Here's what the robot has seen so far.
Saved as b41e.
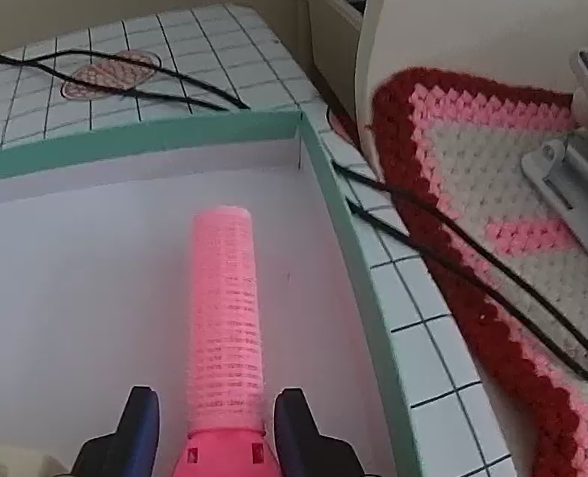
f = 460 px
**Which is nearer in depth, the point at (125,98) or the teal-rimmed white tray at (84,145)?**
the teal-rimmed white tray at (84,145)

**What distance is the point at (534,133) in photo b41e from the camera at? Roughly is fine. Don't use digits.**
twenty-five centimetres

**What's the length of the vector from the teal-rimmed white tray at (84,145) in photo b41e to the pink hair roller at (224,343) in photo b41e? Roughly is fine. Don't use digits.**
twelve centimetres

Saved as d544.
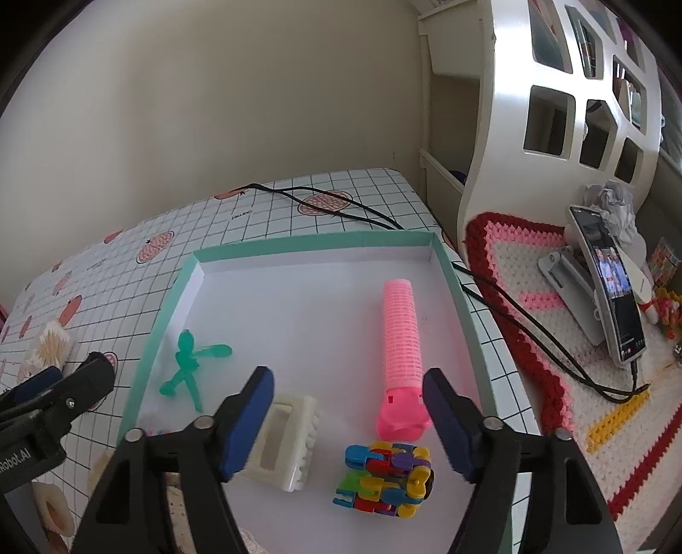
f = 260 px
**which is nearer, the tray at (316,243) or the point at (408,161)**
the tray at (316,243)

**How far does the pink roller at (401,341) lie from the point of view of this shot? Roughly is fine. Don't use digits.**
fifteen centimetres

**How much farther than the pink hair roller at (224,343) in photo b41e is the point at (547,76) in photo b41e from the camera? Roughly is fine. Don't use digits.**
twelve centimetres

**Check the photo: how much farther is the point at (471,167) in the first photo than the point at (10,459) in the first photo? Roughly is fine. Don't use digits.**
fourteen centimetres

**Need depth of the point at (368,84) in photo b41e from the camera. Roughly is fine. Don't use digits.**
twenty-two centimetres

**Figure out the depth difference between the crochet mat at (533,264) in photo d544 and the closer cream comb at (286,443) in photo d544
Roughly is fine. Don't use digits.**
eleven centimetres

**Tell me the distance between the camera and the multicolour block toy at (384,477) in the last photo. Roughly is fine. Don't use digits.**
ten centimetres

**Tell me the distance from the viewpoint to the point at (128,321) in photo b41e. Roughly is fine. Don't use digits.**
sixteen centimetres

